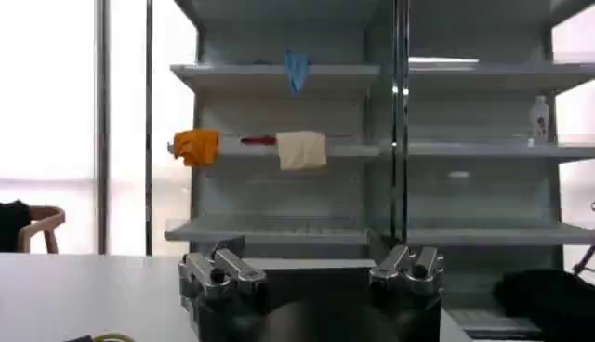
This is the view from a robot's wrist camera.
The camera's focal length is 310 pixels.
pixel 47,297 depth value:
51 cm.
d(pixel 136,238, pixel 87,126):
78 cm.
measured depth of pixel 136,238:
193 cm.
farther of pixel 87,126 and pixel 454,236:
Pixel 87,126.
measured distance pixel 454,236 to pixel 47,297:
129 cm.
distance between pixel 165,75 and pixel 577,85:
211 cm.
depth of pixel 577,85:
134 cm.
